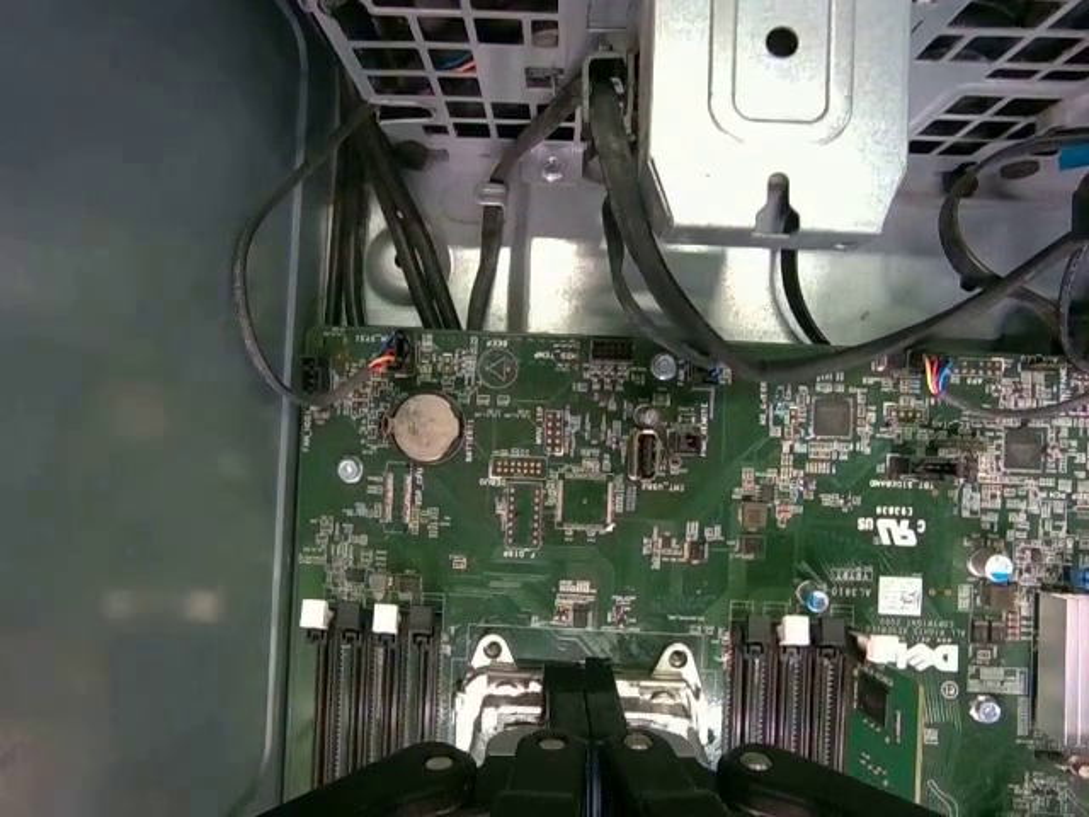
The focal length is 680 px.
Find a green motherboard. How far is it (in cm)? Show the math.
Pixel: (569, 497)
Edges: (294, 561), (1071, 585)
Size in pixels = √((1071 - 294)² + (585 - 561)²) = 777 px
Actual size ≈ 23.6 cm
Depth = focal length × actual size / size in pixels = 680 × 23.6 / 777 = 20.7 cm
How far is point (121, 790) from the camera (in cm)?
13.2
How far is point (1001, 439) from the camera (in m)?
0.20
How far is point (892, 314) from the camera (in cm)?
21.9
